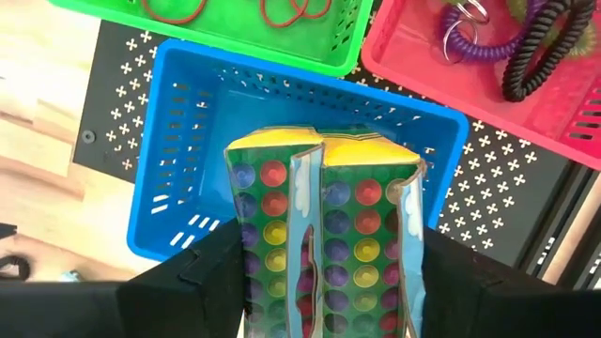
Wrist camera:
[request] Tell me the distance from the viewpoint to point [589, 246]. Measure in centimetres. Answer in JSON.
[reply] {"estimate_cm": 32.5}
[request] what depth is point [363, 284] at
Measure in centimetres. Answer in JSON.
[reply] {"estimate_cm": 7.8}
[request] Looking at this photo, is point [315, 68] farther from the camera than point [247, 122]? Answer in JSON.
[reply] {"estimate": false}
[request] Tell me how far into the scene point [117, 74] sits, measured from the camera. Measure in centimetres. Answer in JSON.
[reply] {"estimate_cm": 20.2}
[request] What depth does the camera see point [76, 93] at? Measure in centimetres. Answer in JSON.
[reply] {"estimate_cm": 34.5}
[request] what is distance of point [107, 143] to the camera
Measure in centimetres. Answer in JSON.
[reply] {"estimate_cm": 21.1}
